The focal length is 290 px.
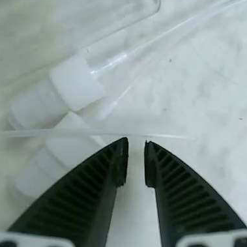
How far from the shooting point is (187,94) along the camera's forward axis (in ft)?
0.518

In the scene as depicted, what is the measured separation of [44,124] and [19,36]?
53mm

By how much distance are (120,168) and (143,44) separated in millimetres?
74

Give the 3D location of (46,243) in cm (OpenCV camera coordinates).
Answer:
(-2.0, 3.1, 7.9)

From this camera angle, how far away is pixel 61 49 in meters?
0.164

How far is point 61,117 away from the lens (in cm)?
14.9

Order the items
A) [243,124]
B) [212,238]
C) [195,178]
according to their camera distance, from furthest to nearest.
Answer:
[243,124]
[195,178]
[212,238]

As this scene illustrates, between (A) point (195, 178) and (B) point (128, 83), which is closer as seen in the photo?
(A) point (195, 178)

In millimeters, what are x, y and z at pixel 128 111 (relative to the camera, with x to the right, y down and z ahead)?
(2, -7, 159)

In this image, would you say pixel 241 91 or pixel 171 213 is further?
pixel 241 91

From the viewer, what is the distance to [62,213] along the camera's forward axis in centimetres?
9.6

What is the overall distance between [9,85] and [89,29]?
0.173ft

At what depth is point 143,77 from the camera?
0.526 feet

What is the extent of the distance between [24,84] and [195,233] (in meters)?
0.121

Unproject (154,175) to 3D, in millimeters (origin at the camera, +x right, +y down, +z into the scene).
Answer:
(13, 22, 122)

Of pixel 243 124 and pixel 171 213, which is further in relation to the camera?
pixel 243 124

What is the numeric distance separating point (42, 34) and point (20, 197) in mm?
88

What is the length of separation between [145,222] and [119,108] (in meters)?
0.062

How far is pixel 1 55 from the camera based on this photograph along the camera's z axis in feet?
0.541

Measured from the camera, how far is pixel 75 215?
0.313 ft

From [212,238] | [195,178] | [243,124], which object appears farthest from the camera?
[243,124]

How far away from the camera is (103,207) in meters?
0.106

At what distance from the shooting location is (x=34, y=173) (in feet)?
0.487
